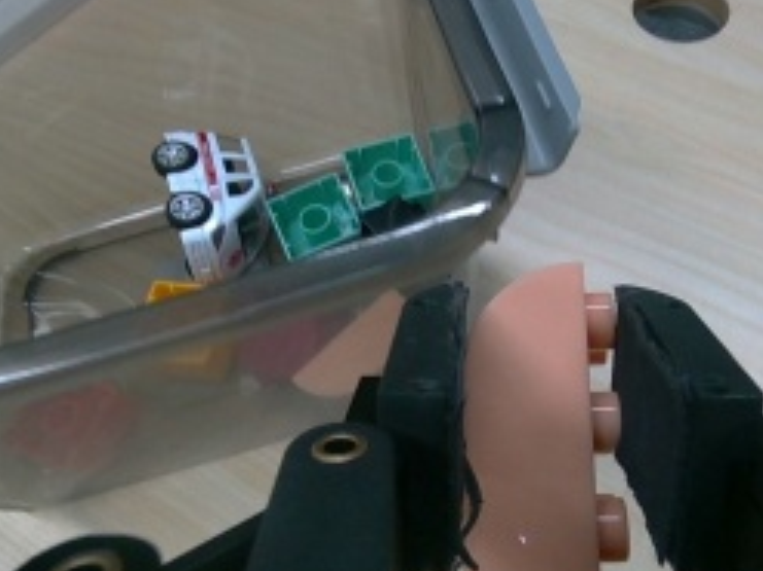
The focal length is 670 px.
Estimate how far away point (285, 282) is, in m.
0.140
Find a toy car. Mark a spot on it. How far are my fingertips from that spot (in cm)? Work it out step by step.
Where the fingertips would meet: pixel (536, 335), depth ≈ 11.2 cm
Toy car: pixel (205, 165), depth ≈ 26.9 cm
Ahead = object depth − fingertip depth = 26.9 − 11.2 = 15.7 cm
Right of the fingertips ≈ -12.1 cm
Down from the fingertips ≈ -5.9 cm
Straight-line distance = √(ahead² + right² + down²) = √(15.7² + (-12.1)² + (-5.9)²) = 20.7 cm
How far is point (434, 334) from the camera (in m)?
0.089
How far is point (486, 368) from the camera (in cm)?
9.2
